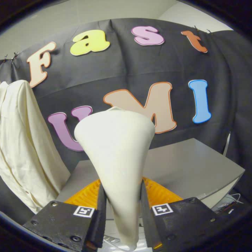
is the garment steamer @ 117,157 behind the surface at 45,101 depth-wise No
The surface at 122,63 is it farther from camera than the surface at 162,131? No
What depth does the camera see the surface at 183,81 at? Roughly 0.523 m
